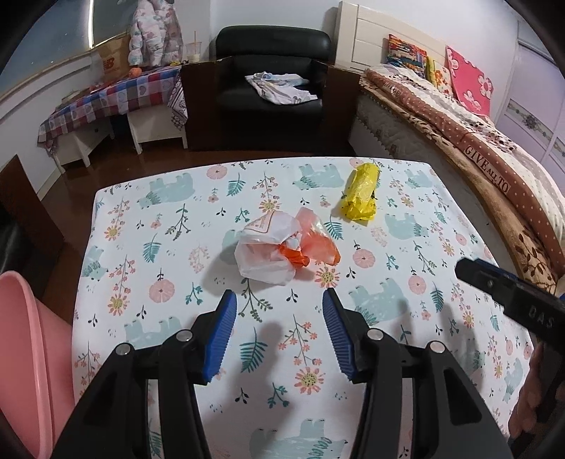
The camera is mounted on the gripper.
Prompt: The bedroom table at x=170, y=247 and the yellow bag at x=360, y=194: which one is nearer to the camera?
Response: the bedroom table

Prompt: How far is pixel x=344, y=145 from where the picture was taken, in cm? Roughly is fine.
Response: 116 cm

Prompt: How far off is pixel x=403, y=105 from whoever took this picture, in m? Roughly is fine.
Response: 0.65 m

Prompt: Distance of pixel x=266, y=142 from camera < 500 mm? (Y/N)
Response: N

